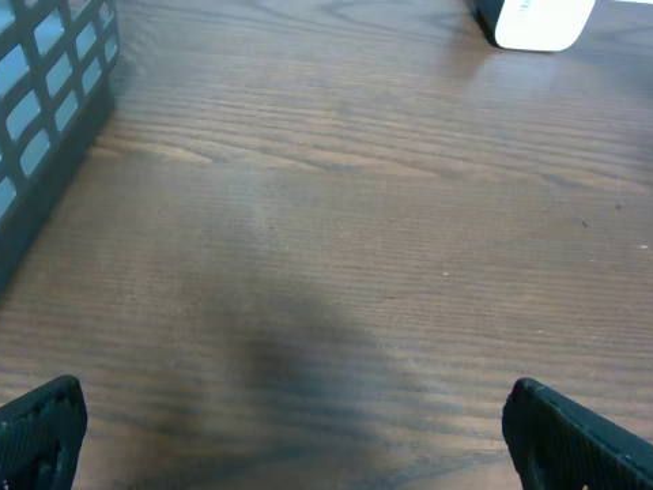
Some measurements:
pixel [306, 256] to pixel [7, 170] depth separation ... 7.3 cm
estimated 3D distance, pixel [396, 85] to pixel [422, 422] ... 28.1 cm
pixel [396, 85] vs pixel [127, 192] nearer ... pixel [127, 192]
